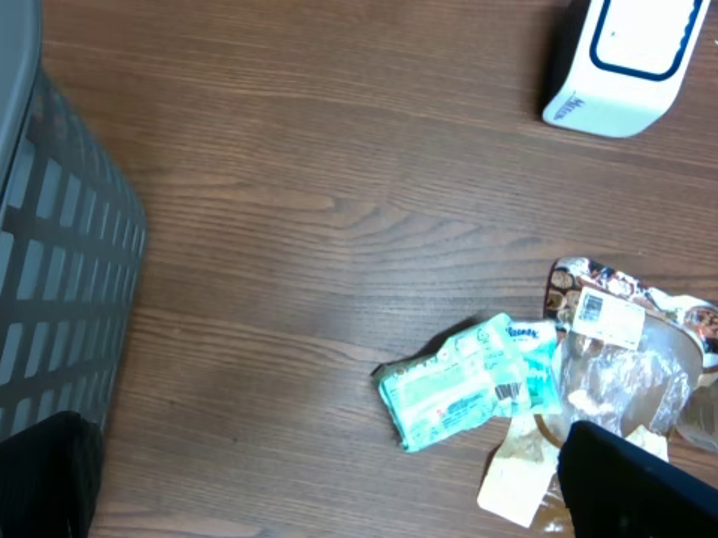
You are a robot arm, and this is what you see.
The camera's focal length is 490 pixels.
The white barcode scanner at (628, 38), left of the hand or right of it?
Right.
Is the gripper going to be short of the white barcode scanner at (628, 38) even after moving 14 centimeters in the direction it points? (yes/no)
Yes.
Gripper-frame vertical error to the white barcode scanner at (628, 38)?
Up 7.0 centimeters.
